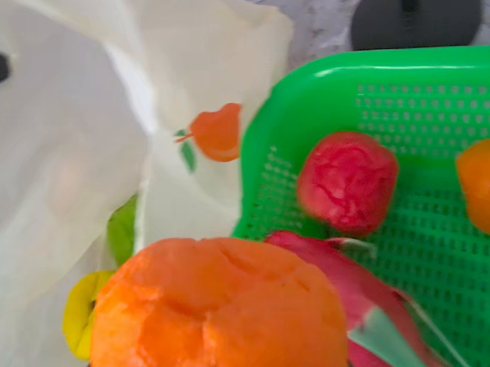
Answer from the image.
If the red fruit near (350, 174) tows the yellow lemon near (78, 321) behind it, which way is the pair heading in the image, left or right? right
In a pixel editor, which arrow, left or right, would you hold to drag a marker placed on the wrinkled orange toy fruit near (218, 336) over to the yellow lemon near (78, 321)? left
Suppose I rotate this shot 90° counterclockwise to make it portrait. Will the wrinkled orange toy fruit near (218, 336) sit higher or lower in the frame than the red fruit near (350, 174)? lower
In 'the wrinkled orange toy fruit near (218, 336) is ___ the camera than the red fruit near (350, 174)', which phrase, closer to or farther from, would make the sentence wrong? farther from
